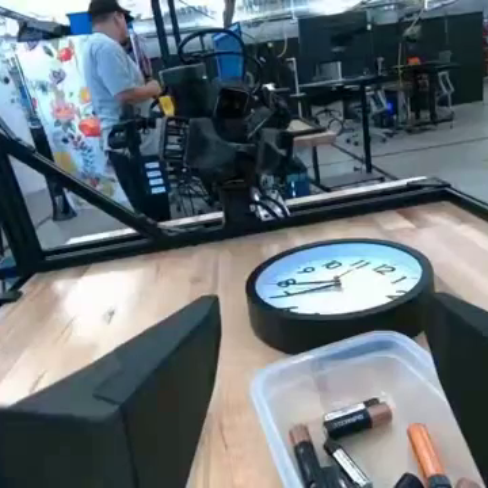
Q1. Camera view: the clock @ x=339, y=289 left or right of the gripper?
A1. right

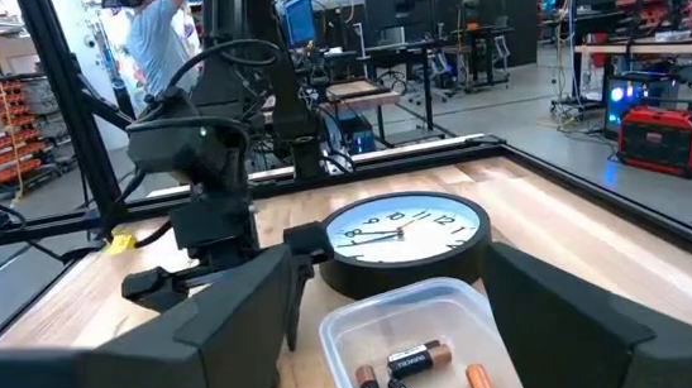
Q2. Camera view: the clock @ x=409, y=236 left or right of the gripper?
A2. right

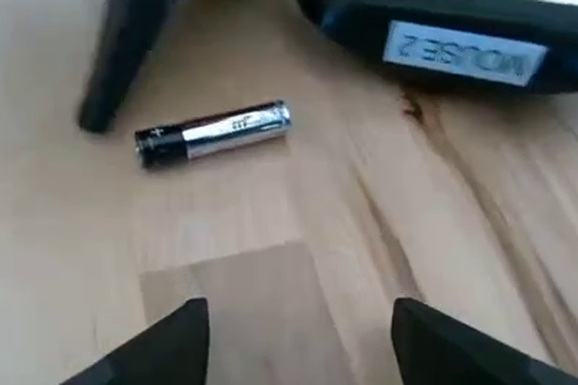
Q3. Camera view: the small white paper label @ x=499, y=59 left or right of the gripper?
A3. right

